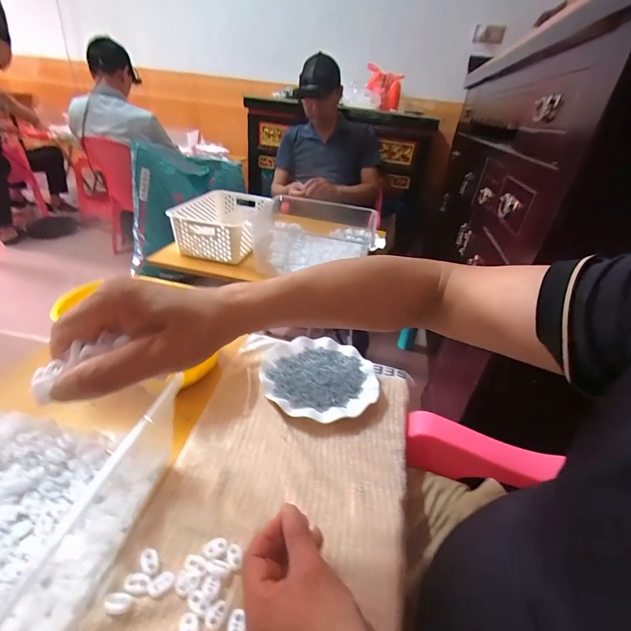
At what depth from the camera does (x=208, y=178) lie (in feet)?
5.164

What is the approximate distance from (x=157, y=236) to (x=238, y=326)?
1556mm

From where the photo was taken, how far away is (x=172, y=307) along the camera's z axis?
0.226 meters

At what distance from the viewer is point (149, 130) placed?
1.570 metres

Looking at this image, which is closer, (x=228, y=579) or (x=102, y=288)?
(x=102, y=288)

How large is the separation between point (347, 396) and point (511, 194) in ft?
1.831

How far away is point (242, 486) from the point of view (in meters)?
0.395

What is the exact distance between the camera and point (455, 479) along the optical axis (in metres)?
0.511

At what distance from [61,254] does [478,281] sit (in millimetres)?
2322

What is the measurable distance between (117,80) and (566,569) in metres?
2.100

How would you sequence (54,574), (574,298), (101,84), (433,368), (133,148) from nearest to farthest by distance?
(574,298) < (54,574) < (433,368) < (133,148) < (101,84)

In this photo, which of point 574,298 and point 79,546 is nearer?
point 574,298

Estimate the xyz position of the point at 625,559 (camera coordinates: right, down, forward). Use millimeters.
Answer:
(289, 227, 316)

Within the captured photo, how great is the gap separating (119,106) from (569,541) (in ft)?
6.490

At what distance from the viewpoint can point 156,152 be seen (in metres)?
1.446

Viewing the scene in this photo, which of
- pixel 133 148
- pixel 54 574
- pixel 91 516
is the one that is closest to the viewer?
pixel 54 574

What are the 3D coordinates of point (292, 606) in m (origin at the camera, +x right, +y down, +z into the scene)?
(-0.017, 0.212, 0.247)

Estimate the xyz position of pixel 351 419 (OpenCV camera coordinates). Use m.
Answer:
(0.052, 0.151, 0.492)

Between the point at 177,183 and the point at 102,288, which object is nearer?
the point at 102,288

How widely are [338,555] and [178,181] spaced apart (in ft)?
5.052

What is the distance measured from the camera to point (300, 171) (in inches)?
68.77

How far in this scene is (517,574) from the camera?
0.335 m

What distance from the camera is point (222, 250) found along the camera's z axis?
0.883 meters
